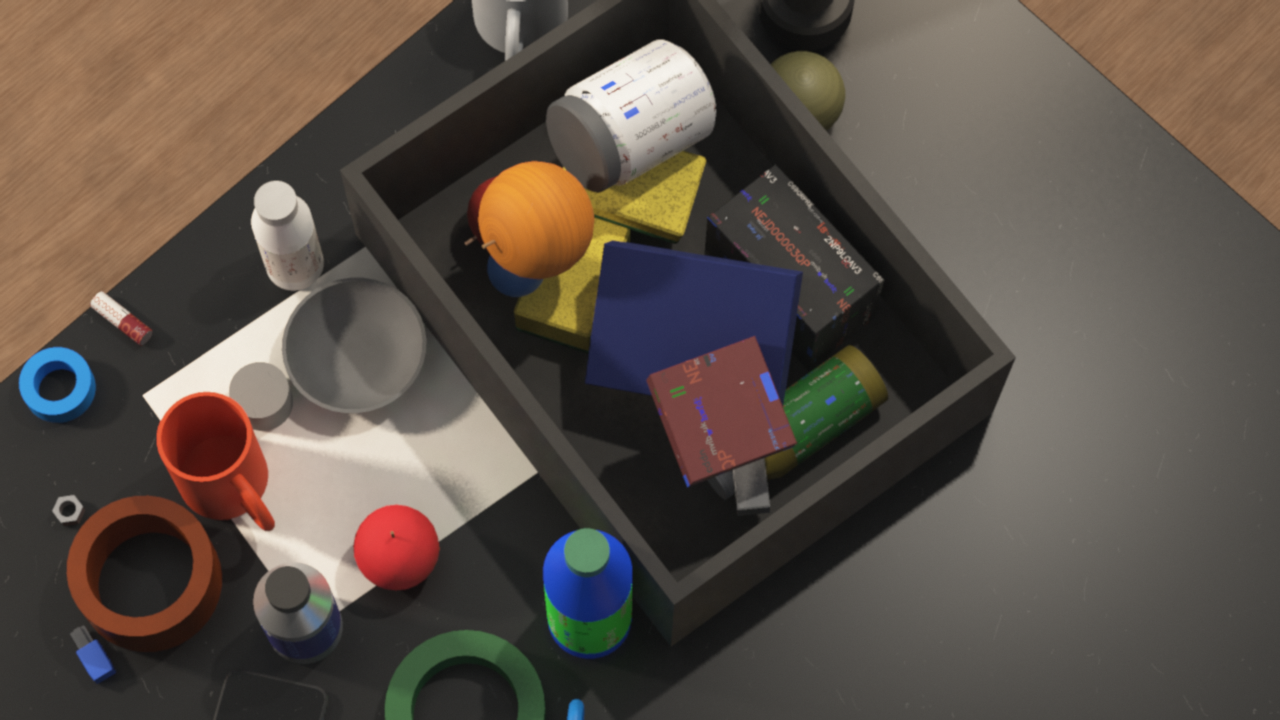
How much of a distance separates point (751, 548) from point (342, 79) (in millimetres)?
1347

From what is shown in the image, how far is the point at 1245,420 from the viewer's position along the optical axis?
196.8cm

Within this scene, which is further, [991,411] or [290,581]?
[991,411]

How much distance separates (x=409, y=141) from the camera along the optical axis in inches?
75.18

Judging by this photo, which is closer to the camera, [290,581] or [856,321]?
[290,581]

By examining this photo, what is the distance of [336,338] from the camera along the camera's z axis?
198.0 centimetres

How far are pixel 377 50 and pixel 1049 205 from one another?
3.913 ft

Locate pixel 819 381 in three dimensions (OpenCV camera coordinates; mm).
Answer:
(130, 16, 1922)

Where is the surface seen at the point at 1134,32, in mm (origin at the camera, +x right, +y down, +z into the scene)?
(568, -376, 3036)

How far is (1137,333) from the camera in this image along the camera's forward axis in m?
1.99

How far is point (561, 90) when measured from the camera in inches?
79.26

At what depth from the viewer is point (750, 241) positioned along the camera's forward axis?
192.6cm

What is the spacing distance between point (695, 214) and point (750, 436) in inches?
9.49

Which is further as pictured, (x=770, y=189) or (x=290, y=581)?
(x=770, y=189)

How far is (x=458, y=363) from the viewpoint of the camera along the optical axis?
1.96 m

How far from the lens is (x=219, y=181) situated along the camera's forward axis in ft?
9.72

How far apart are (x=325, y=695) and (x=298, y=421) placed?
21.0cm

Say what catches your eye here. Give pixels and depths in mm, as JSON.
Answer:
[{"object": "box", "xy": [806, 247], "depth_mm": 1924}, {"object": "mug", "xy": [212, 450], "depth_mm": 1950}]
